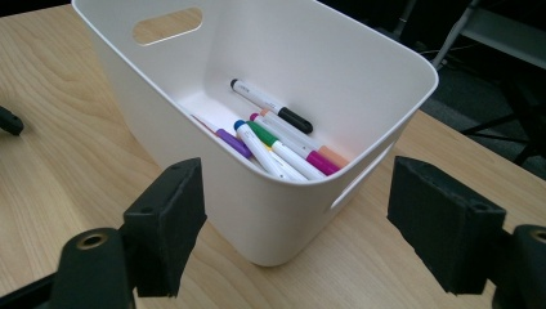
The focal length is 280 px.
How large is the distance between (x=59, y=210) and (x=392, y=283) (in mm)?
311

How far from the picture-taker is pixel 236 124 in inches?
12.29

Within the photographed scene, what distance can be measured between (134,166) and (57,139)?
9.7 centimetres

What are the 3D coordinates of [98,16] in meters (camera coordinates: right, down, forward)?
(-0.153, -0.122, 0.244)

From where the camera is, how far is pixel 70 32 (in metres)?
0.44

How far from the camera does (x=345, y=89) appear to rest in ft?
0.93

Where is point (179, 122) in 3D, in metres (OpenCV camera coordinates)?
(-0.056, -0.019, 0.169)

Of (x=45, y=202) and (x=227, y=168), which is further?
(x=45, y=202)

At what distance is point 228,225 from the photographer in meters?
0.21

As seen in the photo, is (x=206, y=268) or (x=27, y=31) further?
(x=27, y=31)

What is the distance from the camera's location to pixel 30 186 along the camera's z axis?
10.62 inches

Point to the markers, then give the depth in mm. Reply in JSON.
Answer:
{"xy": [277, 146], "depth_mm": 318}

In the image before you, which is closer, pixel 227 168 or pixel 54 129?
pixel 227 168

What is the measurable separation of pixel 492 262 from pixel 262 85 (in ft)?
1.06

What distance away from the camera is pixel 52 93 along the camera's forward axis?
1.157ft

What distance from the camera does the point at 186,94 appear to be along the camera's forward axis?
1.188 feet

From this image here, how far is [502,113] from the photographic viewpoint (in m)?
1.55

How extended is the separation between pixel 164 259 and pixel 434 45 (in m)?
2.24
